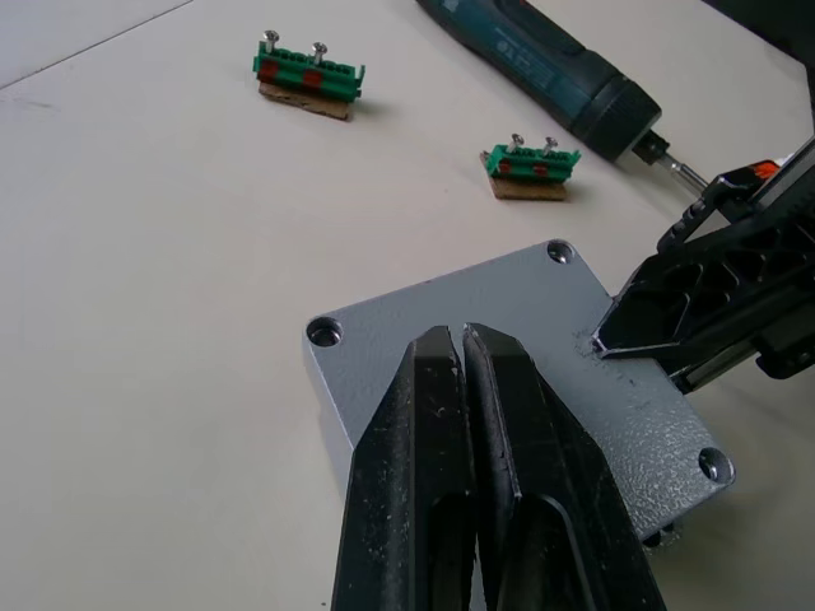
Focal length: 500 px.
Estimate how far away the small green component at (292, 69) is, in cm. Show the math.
Actual size ≈ 4.6 cm
Opposite edges: (255, 60), (359, 85)
Size in the image = √((359 − 255)² + (85 − 60)²) = 107 px
Depth = focal length × actual size ÷ size in the image = 500 × 4.6 ÷ 107 = 21.5 cm
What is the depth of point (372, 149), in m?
0.226
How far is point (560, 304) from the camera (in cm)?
13.2
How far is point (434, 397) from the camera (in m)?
0.070
